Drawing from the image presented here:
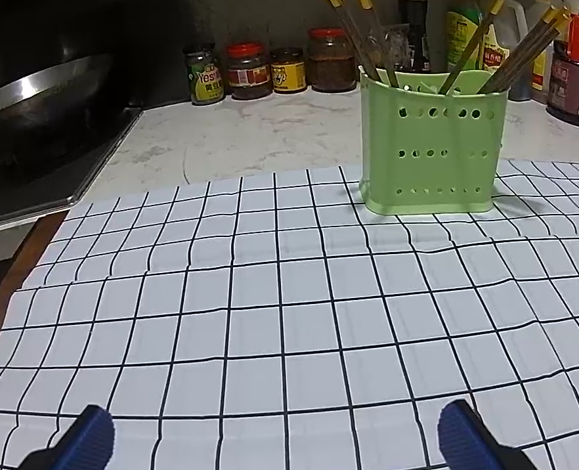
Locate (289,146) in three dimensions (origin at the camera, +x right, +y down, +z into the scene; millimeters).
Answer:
(1, -128, 571)

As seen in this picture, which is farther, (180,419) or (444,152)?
(444,152)

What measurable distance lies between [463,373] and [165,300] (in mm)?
238

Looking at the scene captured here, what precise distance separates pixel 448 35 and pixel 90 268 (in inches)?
31.82

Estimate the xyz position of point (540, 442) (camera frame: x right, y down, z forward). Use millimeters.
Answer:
(158, 120, 190)

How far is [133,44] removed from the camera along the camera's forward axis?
0.749m

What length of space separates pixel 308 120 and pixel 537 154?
36.9cm

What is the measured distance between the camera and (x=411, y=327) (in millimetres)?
280

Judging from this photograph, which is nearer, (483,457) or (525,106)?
(483,457)

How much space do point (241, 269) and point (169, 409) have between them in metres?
0.142

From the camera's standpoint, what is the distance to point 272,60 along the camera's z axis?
78.3 centimetres

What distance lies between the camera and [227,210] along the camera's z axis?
17.07 inches

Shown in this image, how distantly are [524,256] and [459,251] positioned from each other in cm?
6.6

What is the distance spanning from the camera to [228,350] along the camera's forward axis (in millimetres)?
275

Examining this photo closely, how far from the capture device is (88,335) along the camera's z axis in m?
0.296

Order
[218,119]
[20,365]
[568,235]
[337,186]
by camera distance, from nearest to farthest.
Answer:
[20,365], [568,235], [337,186], [218,119]

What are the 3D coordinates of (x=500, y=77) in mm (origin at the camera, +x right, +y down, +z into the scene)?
(193, -153, 318)

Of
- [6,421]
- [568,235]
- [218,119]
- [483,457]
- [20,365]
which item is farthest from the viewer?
[218,119]

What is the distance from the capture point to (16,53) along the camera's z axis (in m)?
0.694

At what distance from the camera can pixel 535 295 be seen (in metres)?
0.292

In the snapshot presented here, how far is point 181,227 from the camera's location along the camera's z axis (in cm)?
41.2

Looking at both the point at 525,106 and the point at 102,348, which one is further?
the point at 525,106

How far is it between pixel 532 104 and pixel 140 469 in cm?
92.8
